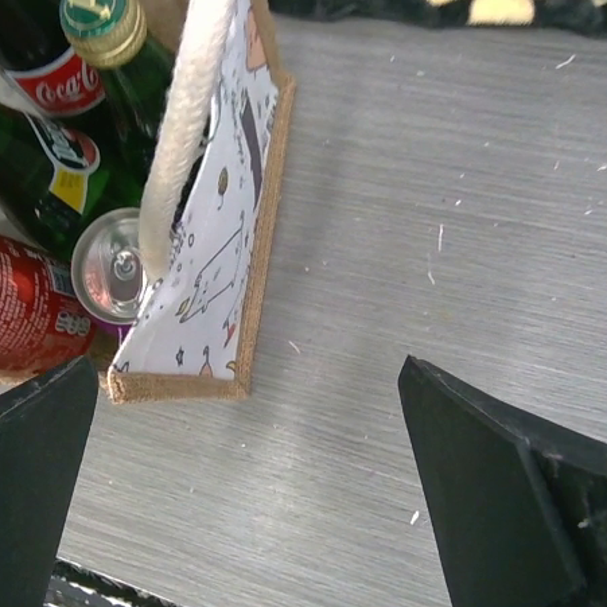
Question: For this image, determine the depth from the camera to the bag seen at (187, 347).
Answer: 0.247 meters.

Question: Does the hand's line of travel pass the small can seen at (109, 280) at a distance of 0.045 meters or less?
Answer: No.

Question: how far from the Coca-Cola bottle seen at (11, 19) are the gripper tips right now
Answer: 0.170 meters.

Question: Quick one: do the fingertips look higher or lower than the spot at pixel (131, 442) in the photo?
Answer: Higher.

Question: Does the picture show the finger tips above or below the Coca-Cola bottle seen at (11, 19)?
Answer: Below.

